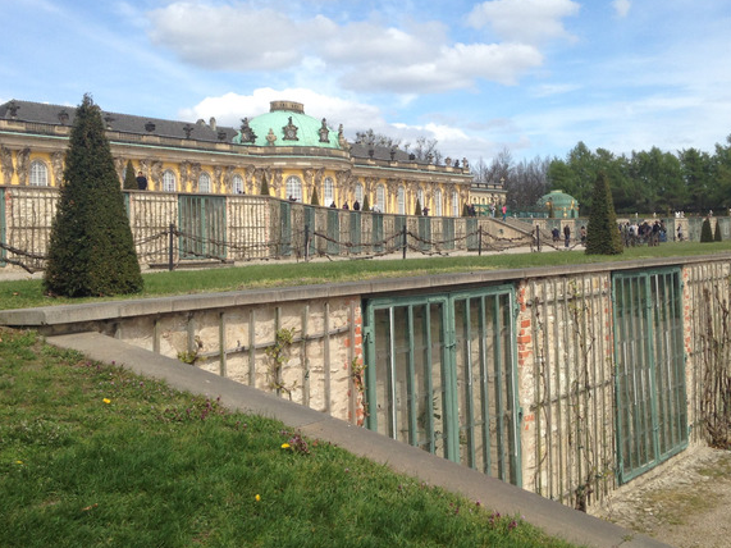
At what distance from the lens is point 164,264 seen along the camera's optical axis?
1603cm

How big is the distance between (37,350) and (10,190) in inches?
461

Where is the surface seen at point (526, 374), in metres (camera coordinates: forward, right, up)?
(9.62, 2.25, -1.40)

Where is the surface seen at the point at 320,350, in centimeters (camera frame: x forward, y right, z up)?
(742, -48, -81)

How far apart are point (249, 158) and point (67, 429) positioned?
188 feet

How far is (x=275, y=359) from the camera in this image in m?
7.06

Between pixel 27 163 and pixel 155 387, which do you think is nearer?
pixel 155 387

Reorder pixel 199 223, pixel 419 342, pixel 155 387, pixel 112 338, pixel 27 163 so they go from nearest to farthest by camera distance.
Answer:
pixel 155 387 → pixel 112 338 → pixel 419 342 → pixel 199 223 → pixel 27 163

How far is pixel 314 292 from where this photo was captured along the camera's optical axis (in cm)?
720

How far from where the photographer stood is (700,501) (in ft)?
33.2

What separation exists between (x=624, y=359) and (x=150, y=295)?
24.2 ft

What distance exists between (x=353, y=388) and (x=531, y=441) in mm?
3383

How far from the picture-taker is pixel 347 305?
7.64 meters

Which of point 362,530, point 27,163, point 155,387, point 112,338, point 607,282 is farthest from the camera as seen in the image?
point 27,163

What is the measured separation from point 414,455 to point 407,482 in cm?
60

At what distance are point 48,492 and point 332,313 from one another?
4189 millimetres

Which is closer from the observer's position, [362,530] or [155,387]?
[362,530]

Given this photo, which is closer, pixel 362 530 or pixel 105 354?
pixel 362 530

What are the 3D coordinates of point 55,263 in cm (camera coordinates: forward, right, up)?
(868, -384, 14)

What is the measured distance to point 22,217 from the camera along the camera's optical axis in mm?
15996

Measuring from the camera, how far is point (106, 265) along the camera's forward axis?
8758mm

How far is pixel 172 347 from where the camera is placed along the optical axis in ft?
21.3

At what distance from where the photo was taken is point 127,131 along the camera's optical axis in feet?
187
